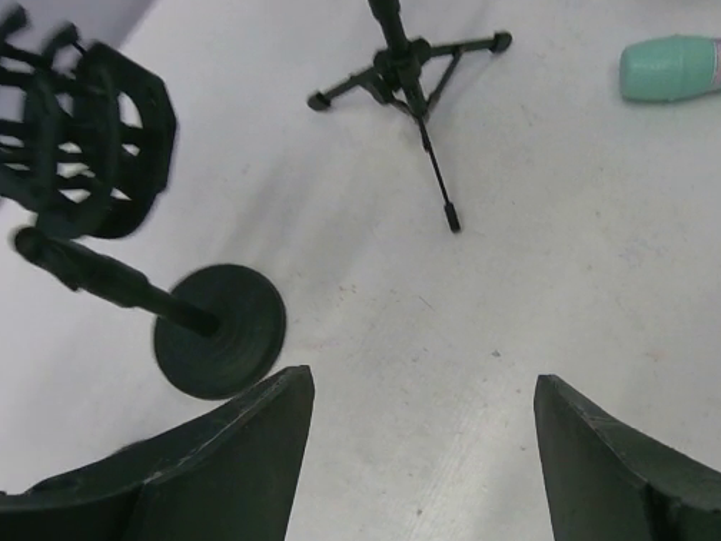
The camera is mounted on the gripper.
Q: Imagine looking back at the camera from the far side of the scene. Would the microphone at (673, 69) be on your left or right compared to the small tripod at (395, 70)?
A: left
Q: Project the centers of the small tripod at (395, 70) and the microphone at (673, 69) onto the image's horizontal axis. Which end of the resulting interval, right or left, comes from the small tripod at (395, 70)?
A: left
